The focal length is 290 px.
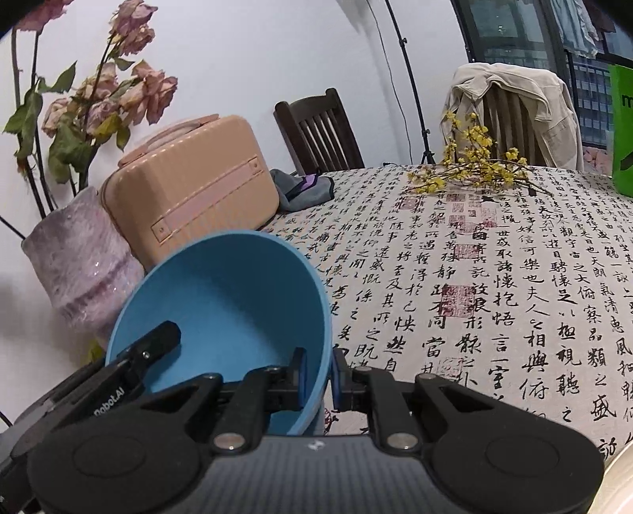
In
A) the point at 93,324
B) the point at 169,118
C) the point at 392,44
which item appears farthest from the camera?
the point at 392,44

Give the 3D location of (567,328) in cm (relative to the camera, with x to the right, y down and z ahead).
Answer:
(25.3, 4.4, 21.5)

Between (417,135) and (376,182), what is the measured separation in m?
1.30

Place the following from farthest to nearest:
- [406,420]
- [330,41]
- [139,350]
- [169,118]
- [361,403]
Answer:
[330,41]
[169,118]
[139,350]
[361,403]
[406,420]

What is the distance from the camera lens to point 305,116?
902mm

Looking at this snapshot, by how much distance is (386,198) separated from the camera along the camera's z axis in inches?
21.89

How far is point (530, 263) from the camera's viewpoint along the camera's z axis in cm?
30.1

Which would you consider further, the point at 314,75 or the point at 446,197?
the point at 314,75

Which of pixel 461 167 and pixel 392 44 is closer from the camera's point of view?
pixel 461 167

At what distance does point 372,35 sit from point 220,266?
2032 millimetres

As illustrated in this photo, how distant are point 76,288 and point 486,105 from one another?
140.1 cm

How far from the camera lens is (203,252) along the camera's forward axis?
7.16 inches

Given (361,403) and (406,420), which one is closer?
(406,420)

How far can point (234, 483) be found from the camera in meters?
0.04

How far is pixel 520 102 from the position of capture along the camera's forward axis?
0.81 metres

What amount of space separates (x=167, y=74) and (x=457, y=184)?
2.380ft

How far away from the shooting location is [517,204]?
16.23 inches

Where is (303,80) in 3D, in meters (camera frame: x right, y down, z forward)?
(-0.055, -0.803, 0.944)

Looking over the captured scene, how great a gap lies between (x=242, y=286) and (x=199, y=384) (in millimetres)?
112

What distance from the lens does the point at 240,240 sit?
173 millimetres

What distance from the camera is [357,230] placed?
483mm

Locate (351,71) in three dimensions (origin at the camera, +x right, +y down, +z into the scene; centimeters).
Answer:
(18.2, -114.5, 126.2)

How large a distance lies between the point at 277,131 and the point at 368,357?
83.8cm
